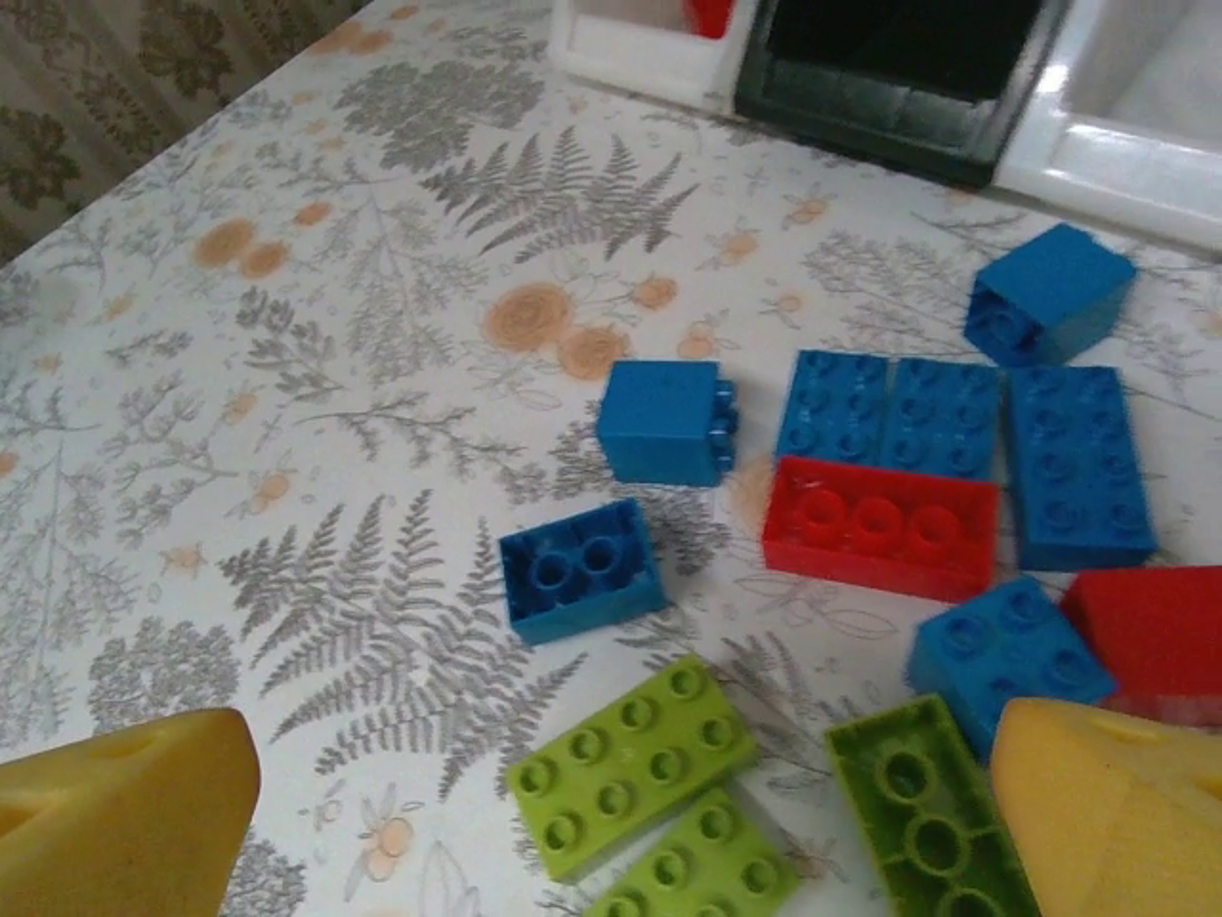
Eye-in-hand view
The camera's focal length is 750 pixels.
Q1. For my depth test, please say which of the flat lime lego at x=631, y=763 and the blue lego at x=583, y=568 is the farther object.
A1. blue lego

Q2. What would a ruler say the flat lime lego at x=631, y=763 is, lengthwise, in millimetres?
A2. 63

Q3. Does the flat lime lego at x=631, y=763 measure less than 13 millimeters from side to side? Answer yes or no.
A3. no

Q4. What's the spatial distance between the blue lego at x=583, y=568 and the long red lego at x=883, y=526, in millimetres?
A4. 92

